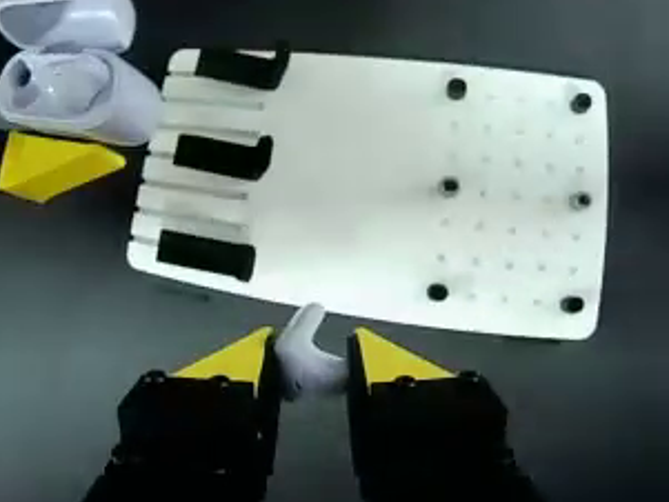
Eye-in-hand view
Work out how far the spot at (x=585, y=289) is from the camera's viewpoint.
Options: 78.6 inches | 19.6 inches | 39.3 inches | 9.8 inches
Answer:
9.8 inches
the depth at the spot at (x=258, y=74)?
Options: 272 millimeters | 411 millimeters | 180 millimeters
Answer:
272 millimeters
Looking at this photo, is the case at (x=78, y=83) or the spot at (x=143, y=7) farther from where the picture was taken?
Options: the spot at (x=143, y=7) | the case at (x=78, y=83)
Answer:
the spot at (x=143, y=7)
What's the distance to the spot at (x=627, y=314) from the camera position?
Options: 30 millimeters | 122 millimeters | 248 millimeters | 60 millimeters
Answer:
248 millimeters
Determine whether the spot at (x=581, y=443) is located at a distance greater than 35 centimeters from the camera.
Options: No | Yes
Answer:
No
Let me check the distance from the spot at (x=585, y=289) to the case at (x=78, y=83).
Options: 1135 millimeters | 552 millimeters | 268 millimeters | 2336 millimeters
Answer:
268 millimeters
